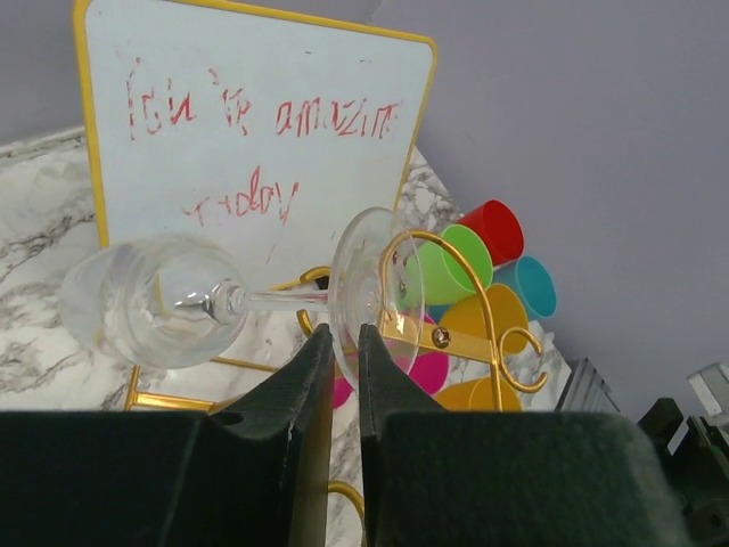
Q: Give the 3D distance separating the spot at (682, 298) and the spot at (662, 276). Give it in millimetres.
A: 49 millimetres
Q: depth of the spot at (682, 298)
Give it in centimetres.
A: 71.8 centimetres
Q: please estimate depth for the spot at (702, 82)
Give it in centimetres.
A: 56.7 centimetres
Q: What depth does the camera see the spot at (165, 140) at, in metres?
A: 0.338 metres
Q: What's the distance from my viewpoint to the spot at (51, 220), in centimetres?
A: 42.3 centimetres
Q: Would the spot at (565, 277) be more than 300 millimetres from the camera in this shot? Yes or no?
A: yes
